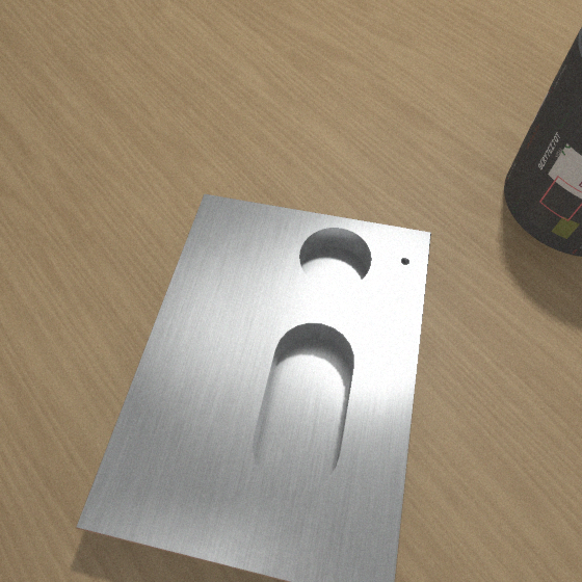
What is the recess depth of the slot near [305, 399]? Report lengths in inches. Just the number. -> 0.8
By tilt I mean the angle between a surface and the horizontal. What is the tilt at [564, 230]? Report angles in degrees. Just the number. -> 88
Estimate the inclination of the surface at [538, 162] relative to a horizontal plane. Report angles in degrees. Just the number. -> 88
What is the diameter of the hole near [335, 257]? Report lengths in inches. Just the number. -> 1.6
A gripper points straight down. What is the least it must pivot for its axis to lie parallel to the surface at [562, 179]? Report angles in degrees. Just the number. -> 1
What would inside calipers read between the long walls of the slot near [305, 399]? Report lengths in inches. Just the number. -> 1.6
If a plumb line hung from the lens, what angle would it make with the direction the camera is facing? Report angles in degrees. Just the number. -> 29
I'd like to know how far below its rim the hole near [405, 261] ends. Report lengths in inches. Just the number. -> 0.2
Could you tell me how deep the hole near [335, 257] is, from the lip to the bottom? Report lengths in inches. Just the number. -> 0.8
